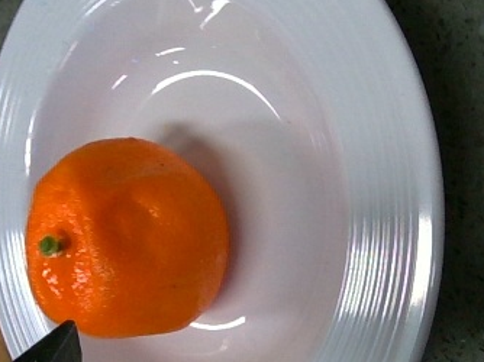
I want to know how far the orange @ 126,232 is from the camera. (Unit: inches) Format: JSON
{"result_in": 7.1}
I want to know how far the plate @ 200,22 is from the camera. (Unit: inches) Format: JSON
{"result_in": 8.3}
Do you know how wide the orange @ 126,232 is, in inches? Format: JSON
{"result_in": 2.7}
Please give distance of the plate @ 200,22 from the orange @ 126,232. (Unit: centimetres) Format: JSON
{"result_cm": 8.4}
